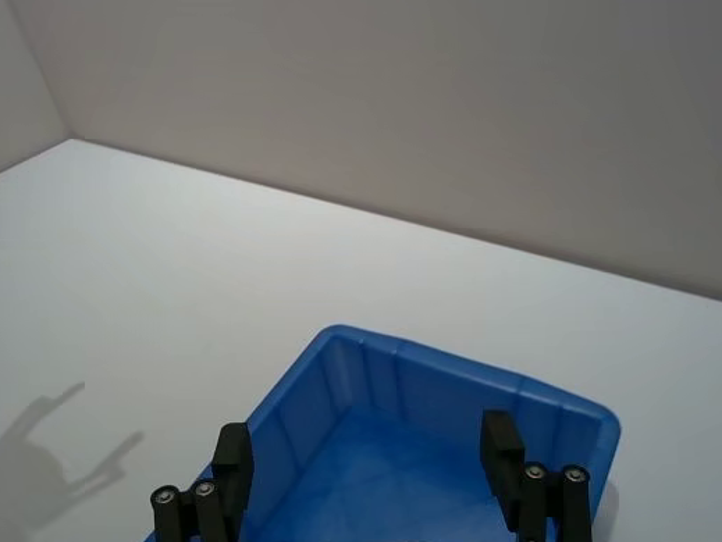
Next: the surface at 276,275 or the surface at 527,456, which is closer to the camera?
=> surface at 527,456
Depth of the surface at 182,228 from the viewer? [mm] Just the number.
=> 606
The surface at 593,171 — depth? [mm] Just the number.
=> 427
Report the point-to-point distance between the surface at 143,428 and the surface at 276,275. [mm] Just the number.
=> 185
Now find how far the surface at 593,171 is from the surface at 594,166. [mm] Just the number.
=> 4
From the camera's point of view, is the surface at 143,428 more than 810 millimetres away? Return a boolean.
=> false
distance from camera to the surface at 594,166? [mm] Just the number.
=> 425
